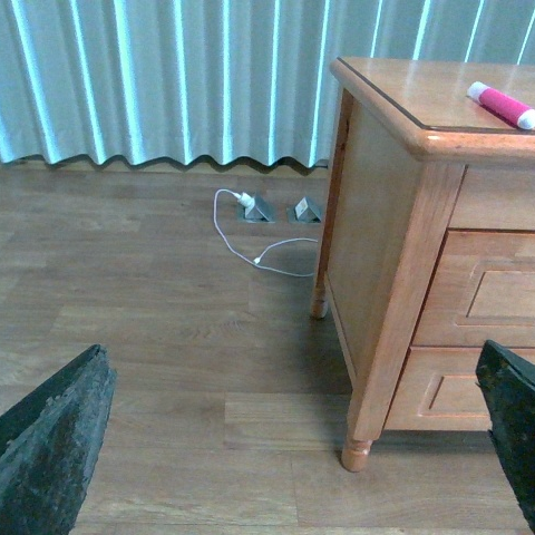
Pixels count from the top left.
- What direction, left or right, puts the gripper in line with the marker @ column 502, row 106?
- Right, that's it.
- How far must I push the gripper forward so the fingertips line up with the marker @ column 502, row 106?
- Roughly 33.7 cm ahead of the tips.
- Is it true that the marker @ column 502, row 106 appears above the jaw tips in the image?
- Yes.
